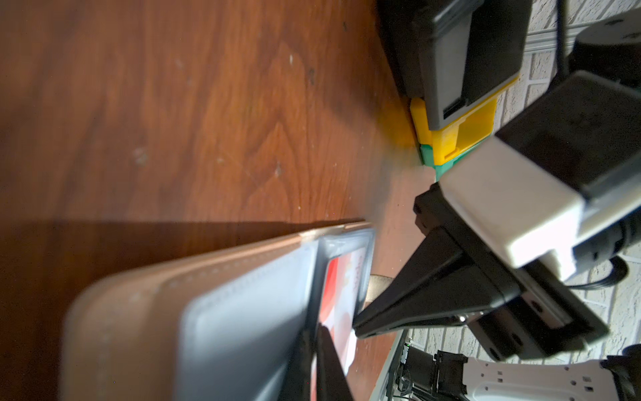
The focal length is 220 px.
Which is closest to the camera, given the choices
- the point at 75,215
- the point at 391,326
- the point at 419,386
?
the point at 75,215

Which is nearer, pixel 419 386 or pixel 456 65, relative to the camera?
pixel 456 65

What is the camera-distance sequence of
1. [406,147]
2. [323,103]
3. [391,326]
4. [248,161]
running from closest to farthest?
[248,161] < [323,103] < [391,326] < [406,147]

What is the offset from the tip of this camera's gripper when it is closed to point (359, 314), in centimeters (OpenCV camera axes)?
(2.8, 1.7, 5.1)

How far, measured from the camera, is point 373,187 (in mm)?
162

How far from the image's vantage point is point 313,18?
0.079m

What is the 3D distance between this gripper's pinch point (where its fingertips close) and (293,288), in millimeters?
28

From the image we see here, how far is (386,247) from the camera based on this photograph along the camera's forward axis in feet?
0.748

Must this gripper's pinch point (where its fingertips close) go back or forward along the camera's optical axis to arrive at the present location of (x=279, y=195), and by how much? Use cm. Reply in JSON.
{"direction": "back", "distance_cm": 1.9}

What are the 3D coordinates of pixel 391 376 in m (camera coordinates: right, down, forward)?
(0.149, 0.315, 0.440)

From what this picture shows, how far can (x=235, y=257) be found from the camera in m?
0.060

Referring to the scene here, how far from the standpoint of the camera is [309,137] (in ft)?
0.283

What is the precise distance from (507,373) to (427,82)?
445 mm

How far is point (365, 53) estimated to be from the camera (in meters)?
0.118

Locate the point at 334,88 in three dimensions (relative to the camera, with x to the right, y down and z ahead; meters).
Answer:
(0.008, -0.047, 0.097)

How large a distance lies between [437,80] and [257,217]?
13.4 centimetres

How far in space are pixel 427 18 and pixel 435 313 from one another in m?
0.135

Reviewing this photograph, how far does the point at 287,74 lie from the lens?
0.072 metres

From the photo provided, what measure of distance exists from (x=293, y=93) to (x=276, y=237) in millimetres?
46

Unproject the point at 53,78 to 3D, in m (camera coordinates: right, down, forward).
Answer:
(-0.038, -0.017, 0.032)

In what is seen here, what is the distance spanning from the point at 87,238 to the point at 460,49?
0.551 ft

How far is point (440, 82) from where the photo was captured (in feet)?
0.453

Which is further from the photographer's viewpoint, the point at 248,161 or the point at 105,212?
the point at 248,161

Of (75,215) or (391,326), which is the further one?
(391,326)

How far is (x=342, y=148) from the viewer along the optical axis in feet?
0.363

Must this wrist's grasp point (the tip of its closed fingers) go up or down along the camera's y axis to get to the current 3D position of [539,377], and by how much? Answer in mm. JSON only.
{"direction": "down", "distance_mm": 180}
